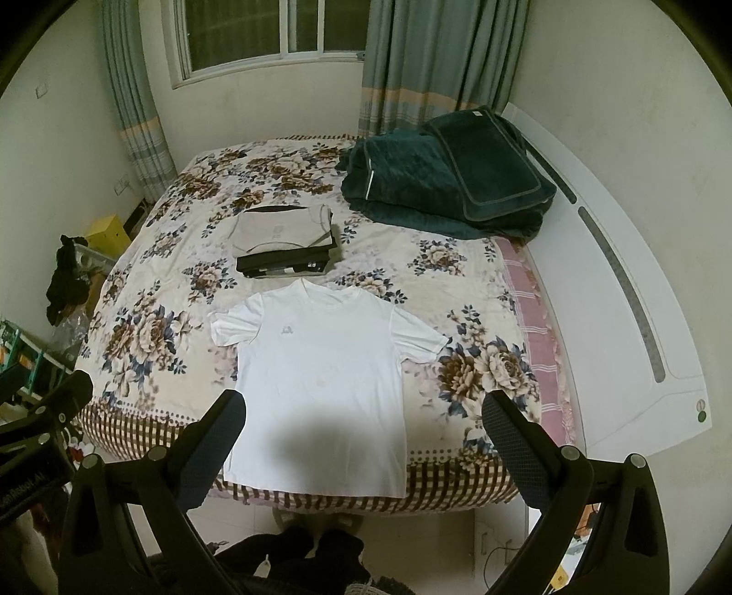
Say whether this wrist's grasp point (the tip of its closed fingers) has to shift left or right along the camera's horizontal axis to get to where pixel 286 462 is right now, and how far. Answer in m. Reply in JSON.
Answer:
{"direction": "left", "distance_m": 0.158}

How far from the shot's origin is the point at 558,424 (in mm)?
561

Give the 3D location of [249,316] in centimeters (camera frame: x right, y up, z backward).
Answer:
(-28.5, -1.4, -66.6)

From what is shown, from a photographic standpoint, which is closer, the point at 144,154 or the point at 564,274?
the point at 564,274

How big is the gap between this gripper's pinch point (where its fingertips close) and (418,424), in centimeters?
49.6

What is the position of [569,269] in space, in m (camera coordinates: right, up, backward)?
(0.762, 0.152, -0.838)

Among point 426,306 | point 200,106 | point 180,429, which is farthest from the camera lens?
point 200,106

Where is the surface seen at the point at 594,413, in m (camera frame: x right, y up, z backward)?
(0.662, -0.295, -0.569)

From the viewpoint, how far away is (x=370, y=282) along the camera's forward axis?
0.749 metres

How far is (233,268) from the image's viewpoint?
0.741 m

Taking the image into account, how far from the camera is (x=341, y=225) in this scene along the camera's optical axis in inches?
33.71

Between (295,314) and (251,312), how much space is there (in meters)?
0.114

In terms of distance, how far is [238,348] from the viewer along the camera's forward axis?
2.046 ft

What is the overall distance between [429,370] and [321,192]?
705 mm

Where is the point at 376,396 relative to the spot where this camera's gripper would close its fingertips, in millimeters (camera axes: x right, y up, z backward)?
(27, -148, -462)

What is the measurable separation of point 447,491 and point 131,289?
41.10 inches

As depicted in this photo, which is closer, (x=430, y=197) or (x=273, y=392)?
(x=273, y=392)

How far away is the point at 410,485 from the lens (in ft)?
1.650

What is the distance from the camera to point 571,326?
2.353 ft

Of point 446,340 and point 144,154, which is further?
point 144,154

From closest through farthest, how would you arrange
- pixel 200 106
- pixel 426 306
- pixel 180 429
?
pixel 180 429 < pixel 426 306 < pixel 200 106

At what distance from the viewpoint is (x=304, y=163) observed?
104.3cm

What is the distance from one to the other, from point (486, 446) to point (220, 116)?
2072 mm

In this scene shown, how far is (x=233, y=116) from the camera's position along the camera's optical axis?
4.329 feet

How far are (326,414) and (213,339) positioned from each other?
33.2cm

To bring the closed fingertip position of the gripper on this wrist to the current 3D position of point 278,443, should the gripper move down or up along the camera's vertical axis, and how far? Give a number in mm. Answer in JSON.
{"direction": "down", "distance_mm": 238}

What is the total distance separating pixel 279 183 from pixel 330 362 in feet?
2.375
